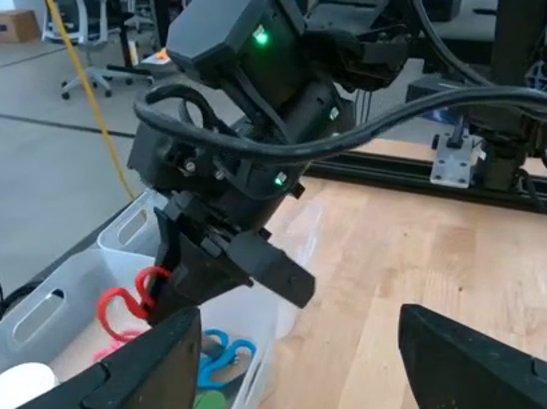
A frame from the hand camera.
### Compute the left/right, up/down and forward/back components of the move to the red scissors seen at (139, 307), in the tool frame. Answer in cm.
9.9 centimetres to the left; 9.9 centimetres down; 19.1 centimetres forward

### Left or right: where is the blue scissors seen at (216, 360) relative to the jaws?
left

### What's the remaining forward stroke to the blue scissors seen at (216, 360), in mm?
212 millimetres

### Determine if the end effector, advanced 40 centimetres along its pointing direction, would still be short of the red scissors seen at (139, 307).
no

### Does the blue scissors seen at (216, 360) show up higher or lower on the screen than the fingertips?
lower

